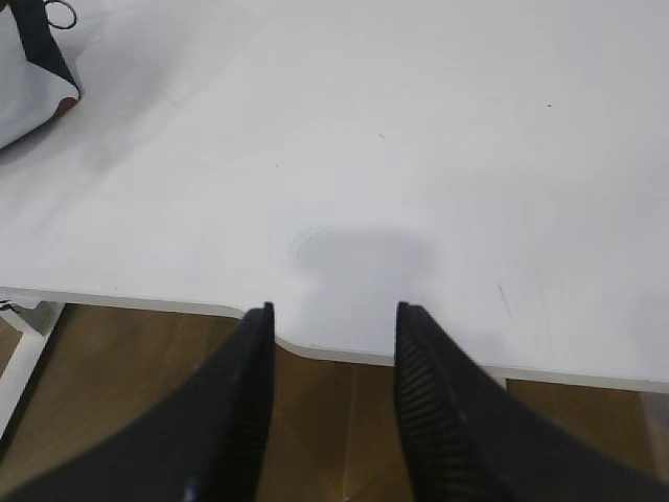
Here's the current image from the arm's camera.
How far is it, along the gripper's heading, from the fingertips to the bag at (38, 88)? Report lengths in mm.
~367 millimeters
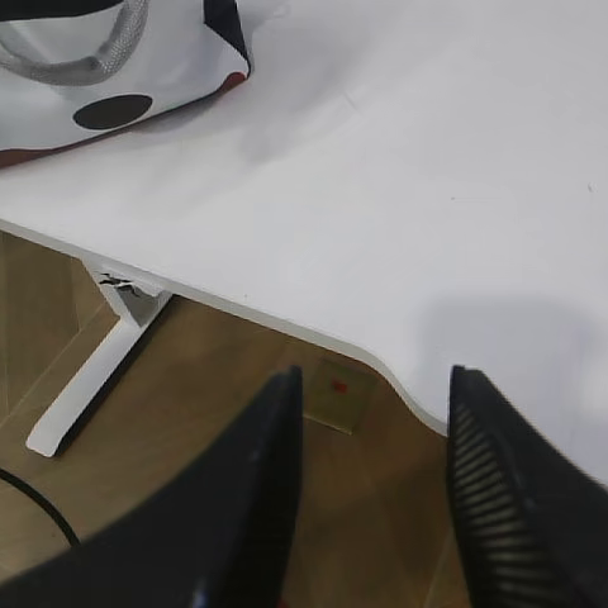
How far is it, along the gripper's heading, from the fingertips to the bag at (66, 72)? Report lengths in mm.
~275 millimeters
